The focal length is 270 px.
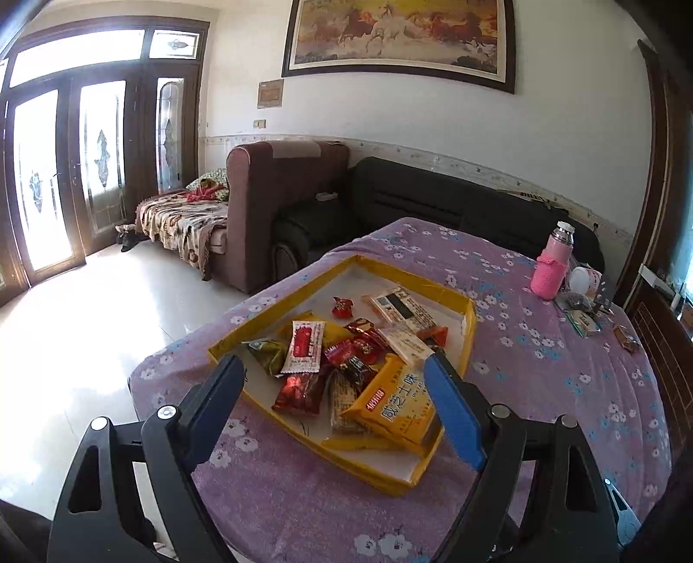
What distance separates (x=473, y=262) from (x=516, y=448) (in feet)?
2.171

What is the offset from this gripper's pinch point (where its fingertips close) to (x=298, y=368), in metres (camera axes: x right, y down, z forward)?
(-0.035, 0.050, 0.128)

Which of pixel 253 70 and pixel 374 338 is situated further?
pixel 253 70

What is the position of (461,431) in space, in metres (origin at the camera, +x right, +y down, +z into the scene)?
(0.042, 0.048, 0.071)

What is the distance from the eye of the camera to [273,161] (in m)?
1.306

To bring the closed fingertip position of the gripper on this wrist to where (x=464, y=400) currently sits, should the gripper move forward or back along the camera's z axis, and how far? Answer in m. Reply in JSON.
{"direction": "back", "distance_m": 0.055}

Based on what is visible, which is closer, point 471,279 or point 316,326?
point 316,326

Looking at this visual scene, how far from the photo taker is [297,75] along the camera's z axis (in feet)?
5.950

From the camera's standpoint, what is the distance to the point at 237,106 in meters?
2.276

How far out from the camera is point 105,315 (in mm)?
1292

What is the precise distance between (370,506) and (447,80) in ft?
6.937

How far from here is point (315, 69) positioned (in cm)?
171.7

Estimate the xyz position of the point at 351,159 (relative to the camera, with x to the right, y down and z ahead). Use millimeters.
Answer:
(142, -1000, 1969)

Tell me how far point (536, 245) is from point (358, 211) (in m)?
1.197

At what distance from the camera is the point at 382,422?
7.97 inches

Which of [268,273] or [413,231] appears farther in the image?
[268,273]

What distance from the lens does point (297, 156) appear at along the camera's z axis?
144.3 centimetres

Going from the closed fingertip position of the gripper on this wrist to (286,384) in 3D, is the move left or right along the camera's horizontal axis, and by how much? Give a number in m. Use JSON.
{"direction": "left", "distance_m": 0.046}

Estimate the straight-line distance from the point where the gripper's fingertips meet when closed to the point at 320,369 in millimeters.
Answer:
137

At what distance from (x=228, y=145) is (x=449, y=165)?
2.322 meters

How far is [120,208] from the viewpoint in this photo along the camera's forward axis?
2152 mm

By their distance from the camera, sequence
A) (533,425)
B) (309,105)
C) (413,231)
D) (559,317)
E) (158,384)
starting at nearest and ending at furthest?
(533,425)
(158,384)
(559,317)
(413,231)
(309,105)

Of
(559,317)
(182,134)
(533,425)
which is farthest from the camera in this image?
(182,134)

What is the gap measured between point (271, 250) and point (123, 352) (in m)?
1.095

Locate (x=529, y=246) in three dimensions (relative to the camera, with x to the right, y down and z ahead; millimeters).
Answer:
(1195, -231, 1298)

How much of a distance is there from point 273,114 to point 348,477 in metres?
2.697

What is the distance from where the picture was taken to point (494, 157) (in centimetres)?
142.0
